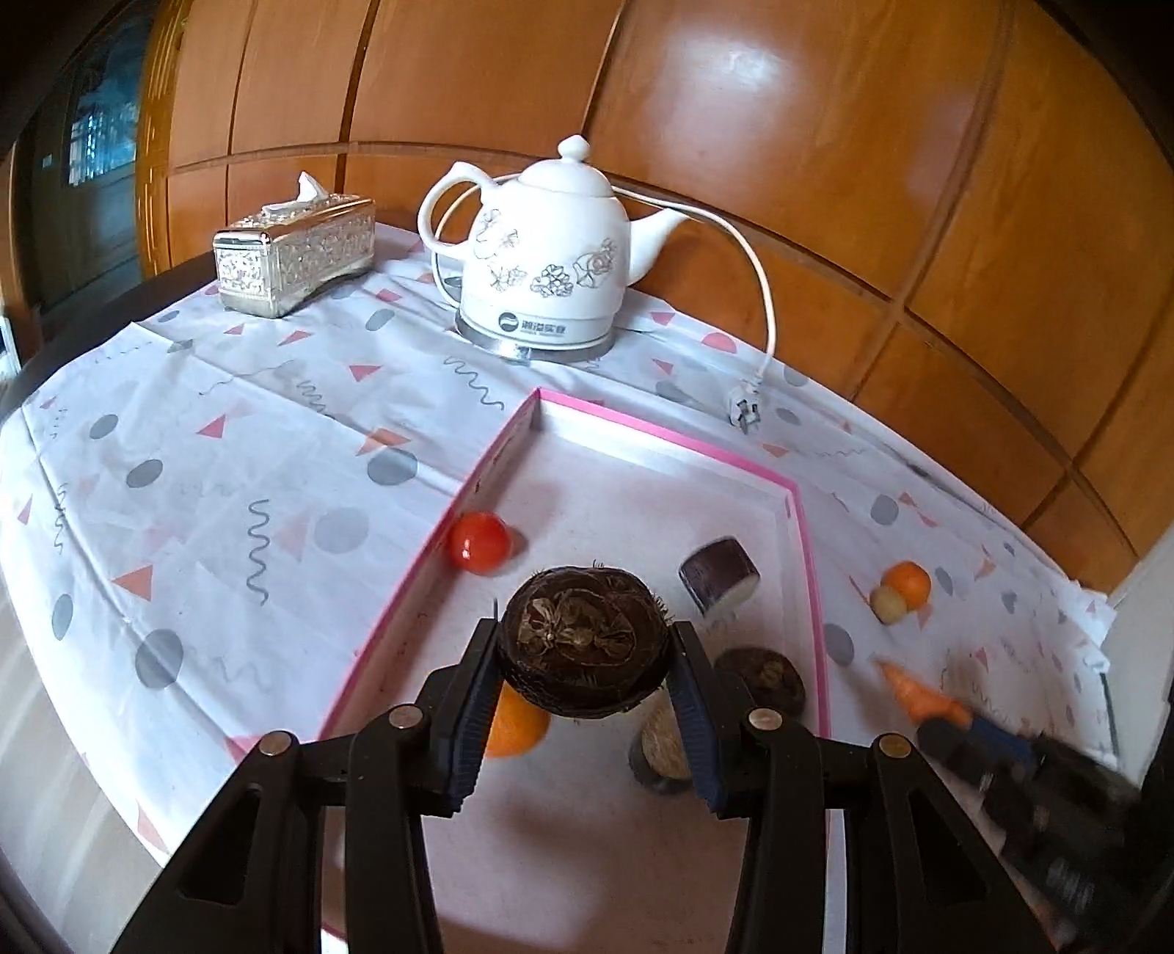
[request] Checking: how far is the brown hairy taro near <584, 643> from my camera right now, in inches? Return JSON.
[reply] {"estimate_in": 4.0}
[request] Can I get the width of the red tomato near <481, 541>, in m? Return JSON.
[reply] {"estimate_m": 0.029}
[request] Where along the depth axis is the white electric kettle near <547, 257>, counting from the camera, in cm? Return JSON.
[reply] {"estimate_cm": 30.7}
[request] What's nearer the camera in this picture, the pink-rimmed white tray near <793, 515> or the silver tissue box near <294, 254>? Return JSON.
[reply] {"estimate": "pink-rimmed white tray"}
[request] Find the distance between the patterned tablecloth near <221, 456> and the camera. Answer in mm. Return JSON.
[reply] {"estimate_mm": 219}
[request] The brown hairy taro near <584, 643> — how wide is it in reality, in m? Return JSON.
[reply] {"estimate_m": 0.042}
